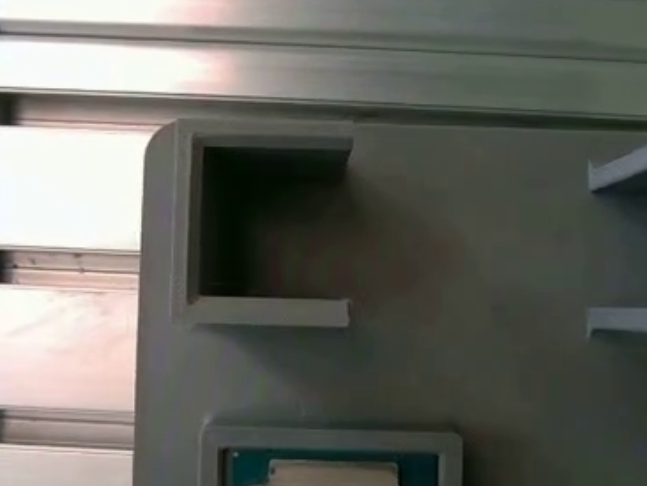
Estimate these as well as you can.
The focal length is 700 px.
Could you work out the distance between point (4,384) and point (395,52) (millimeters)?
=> 129 millimeters
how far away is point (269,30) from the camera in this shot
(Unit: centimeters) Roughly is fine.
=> 18 centimeters
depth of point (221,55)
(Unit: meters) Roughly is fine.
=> 0.18 meters
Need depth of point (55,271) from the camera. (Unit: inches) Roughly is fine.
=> 7 inches
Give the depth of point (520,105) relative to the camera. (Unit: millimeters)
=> 181 millimeters
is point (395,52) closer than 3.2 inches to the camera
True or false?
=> false
